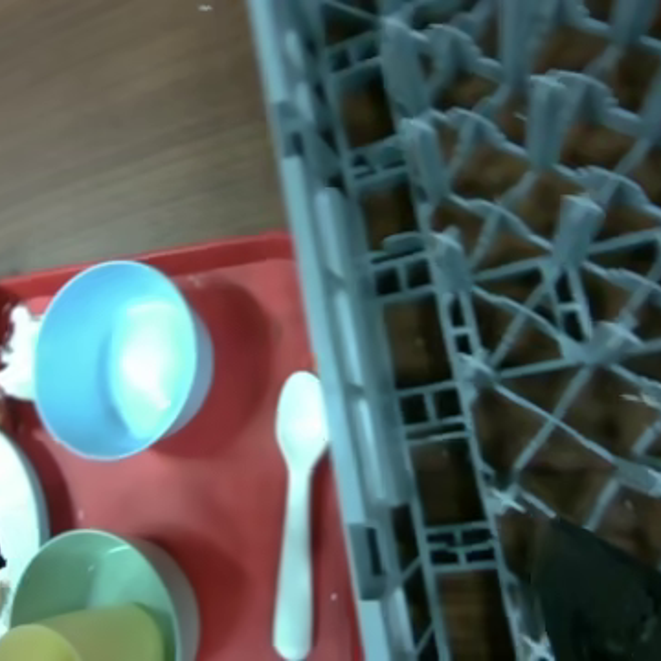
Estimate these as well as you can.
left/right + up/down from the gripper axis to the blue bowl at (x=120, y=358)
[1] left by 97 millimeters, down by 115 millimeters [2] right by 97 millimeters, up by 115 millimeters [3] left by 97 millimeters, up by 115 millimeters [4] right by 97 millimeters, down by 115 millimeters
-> [1]
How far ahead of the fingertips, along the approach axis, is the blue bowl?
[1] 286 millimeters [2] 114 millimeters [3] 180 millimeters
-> [1]
